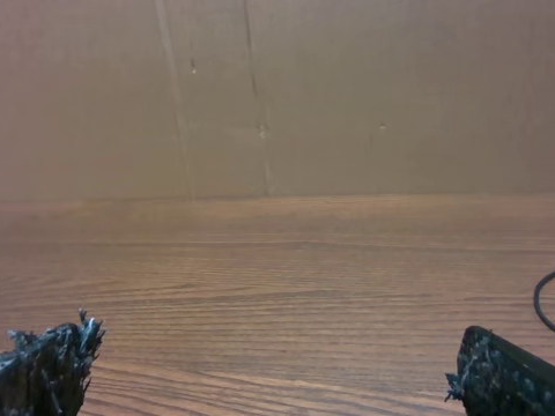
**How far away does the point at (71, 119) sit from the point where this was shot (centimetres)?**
~68.9 cm

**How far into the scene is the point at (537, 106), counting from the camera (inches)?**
~20.3 in

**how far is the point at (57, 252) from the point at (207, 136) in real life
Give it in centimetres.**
~29.6 cm

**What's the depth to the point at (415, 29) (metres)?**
~0.509 m

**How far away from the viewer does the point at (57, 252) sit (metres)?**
~0.564 m

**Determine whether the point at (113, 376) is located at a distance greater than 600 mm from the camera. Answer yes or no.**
No

